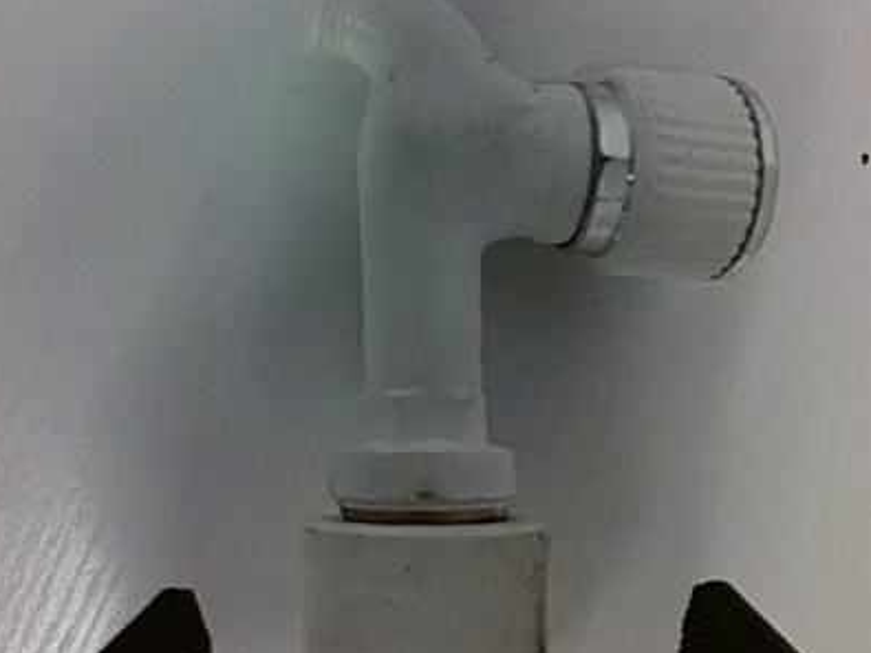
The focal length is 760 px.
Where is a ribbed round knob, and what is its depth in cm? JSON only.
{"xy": [695, 197], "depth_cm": 12.0}
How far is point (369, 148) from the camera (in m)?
0.120
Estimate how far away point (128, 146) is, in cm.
13.1
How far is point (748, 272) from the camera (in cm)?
16.2
